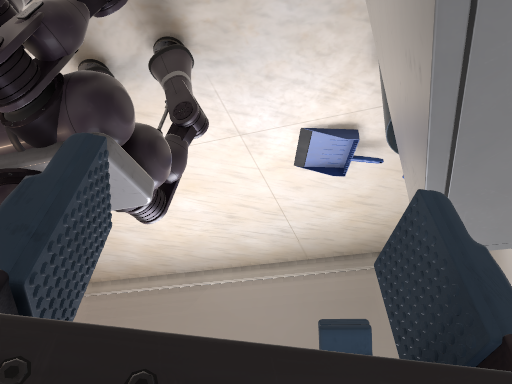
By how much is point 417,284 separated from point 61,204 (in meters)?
0.098

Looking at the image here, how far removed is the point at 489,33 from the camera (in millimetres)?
220

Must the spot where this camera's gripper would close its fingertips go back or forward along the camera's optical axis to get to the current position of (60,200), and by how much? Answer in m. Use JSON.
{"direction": "back", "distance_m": 0.040}

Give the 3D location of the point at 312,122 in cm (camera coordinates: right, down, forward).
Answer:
(20.8, -25.5, 146.0)

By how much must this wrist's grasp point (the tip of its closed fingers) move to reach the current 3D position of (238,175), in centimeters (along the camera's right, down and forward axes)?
(-7.8, -7.9, 162.9)

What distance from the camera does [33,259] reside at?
3.08 inches

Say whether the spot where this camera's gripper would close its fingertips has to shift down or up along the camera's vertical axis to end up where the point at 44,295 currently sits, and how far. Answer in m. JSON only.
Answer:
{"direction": "down", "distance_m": 0.017}

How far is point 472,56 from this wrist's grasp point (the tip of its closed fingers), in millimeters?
183

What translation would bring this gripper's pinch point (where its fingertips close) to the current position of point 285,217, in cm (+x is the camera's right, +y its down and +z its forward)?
(15.4, 12.8, 195.4)

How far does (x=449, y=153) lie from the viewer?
315 millimetres

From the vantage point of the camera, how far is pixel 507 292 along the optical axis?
96mm

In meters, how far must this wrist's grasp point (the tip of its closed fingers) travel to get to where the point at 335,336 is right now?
0.204

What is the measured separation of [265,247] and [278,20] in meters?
1.541

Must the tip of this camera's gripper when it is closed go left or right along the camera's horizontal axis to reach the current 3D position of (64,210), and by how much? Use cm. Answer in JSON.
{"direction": "left", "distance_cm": 4.4}

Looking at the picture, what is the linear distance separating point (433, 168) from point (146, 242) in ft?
7.301

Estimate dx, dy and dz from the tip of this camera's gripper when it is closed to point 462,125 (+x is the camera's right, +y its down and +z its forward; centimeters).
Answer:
(14.7, -5.3, 15.2)

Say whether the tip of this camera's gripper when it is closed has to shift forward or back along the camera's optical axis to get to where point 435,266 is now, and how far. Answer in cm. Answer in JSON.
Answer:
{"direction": "back", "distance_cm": 2.2}

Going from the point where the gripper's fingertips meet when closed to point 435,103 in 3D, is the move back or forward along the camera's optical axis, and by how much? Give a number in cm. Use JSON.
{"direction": "forward", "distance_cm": 13.7}

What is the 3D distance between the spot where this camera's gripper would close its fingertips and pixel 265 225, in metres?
2.044

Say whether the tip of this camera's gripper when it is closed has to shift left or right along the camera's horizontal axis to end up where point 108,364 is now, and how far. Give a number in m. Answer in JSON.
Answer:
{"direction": "left", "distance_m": 0.022}
